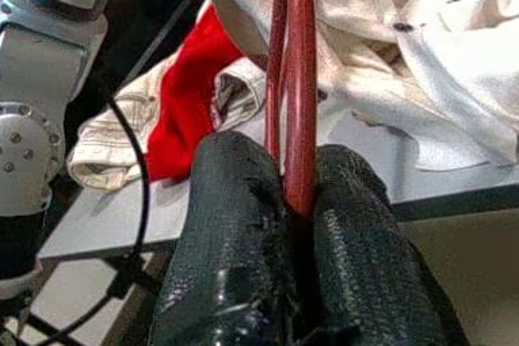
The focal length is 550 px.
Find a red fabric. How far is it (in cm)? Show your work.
Location: (208, 52)
Edge pixels: (161, 84), (209, 103)
Apparent size = √((209 − 161)² + (103 − 84)²) = 52 px
Physical size ≈ 5.7 cm
Distance = focal length × physical size ÷ apparent size = 550 × 5.7 ÷ 52 = 60.3 cm
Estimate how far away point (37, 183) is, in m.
0.299
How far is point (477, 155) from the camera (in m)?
0.260
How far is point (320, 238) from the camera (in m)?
0.068
